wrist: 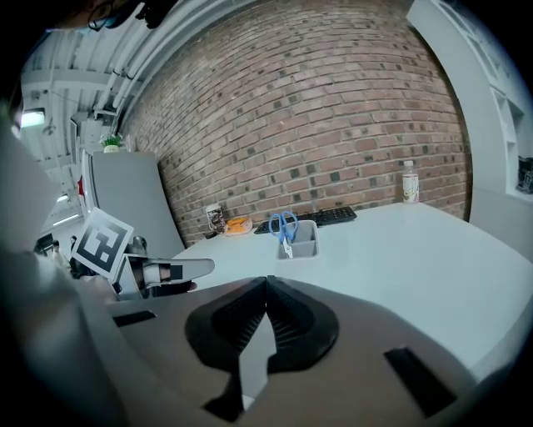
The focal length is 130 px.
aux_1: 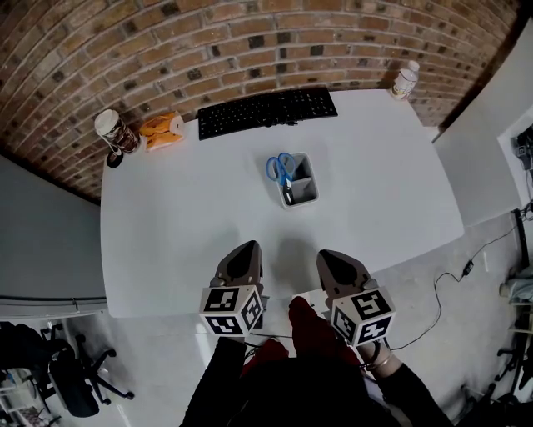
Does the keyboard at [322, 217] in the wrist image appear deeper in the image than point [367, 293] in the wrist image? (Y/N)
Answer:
Y
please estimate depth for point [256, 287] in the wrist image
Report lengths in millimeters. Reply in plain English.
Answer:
The camera is separated from point [256, 287] in the wrist image by 89 mm.
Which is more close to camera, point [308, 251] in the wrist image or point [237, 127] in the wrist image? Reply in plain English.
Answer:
Point [308, 251] in the wrist image and point [237, 127] in the wrist image differ in depth, and the closer of them is point [308, 251] in the wrist image.
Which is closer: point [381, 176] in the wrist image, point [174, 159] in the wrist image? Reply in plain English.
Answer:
Measured from the camera, the closer of point [381, 176] in the wrist image and point [174, 159] in the wrist image is point [381, 176] in the wrist image.
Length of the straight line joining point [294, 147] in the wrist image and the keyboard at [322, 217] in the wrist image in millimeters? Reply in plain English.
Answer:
Going straight from point [294, 147] in the wrist image to the keyboard at [322, 217] in the wrist image covers 339 mm.
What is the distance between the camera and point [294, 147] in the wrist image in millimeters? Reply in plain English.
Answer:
The estimated depth of point [294, 147] in the wrist image from the camera is 534 mm.
